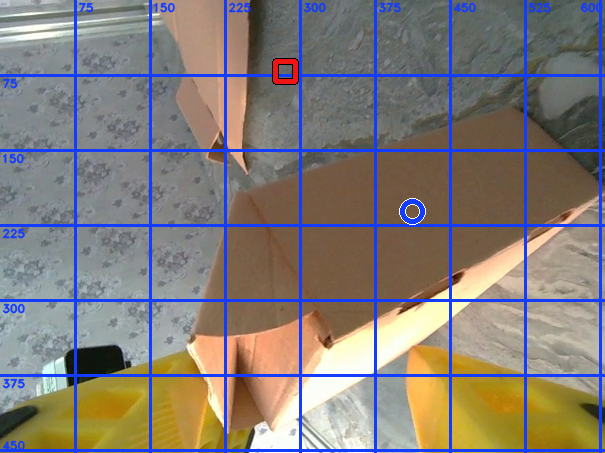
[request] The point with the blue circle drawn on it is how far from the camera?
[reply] 9 cm
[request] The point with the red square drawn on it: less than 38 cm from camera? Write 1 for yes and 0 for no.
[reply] 1
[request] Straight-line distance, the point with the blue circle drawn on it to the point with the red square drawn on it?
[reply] 20 cm
